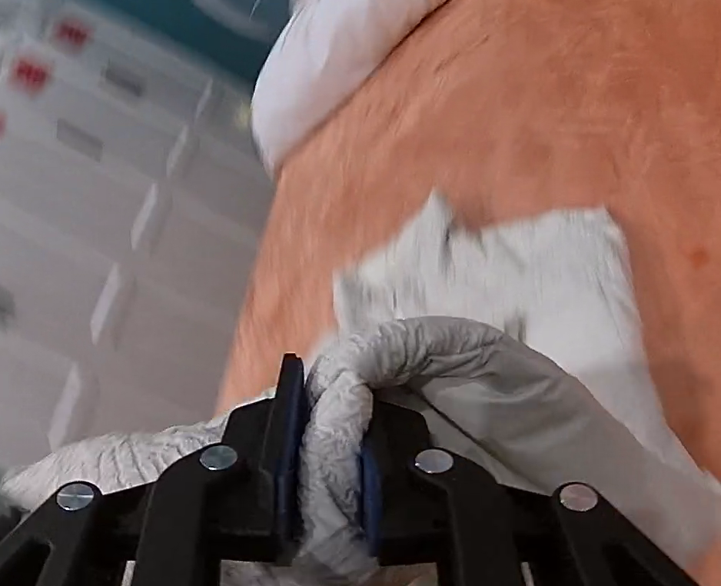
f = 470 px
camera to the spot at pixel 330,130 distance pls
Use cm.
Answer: About 106.4 centimetres.
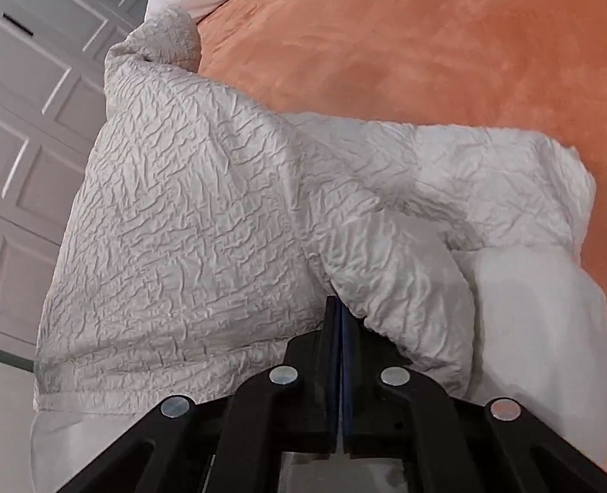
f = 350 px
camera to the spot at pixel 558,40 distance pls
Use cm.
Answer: About 14.6 centimetres.
